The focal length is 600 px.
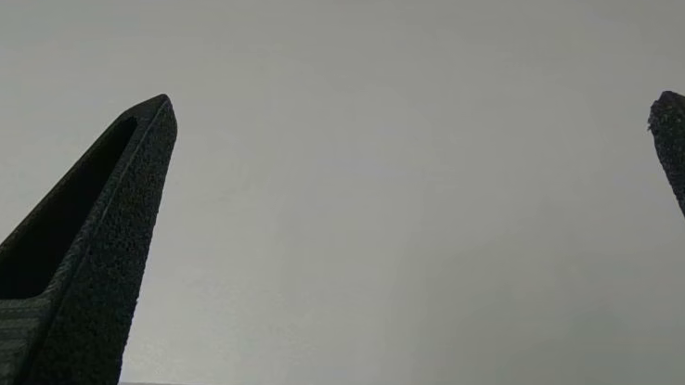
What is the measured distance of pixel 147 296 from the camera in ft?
0.81

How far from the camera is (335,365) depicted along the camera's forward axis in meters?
0.23

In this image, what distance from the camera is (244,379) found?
225 millimetres

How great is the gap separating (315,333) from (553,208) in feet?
0.40

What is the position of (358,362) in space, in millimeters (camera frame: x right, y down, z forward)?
(6, 62, 228)

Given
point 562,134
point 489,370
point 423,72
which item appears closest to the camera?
point 489,370

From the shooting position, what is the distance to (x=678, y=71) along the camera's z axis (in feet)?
1.08

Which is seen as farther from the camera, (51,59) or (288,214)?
(51,59)

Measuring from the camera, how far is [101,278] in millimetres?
88

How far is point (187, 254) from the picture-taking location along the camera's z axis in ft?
0.85

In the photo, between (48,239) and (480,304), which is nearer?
(48,239)

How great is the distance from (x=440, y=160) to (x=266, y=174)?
84mm

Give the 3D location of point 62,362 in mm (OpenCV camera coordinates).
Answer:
(-34, 21, 77)

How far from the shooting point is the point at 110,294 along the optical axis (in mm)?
91

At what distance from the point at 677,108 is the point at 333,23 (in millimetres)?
282

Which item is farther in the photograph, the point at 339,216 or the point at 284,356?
the point at 339,216

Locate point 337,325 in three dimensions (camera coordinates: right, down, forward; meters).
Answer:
(-0.002, 0.051, 0.238)

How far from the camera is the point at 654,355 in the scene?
0.739ft

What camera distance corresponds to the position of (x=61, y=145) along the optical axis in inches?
11.96

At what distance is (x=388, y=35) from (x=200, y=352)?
0.702 ft

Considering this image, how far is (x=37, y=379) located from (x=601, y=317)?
215 mm

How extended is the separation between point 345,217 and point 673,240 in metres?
0.14

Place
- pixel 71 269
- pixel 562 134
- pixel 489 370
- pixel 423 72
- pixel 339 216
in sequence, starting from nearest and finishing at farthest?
1. pixel 71 269
2. pixel 489 370
3. pixel 339 216
4. pixel 562 134
5. pixel 423 72
